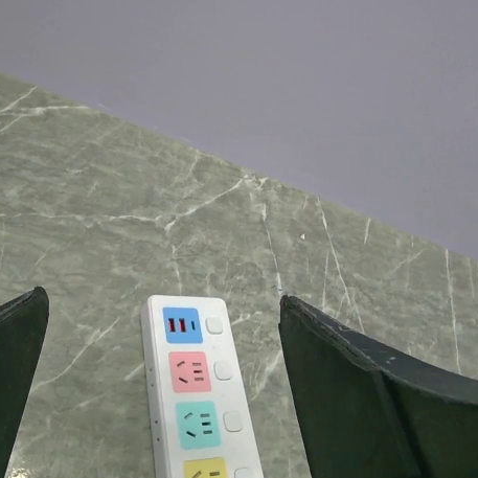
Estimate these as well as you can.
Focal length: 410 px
Operator: Relative to the gripper, how far over to the left or right is the yellow plug?
[A] 3 centimeters right
[B] 3 centimeters left
Robot: [A] 3 centimeters right
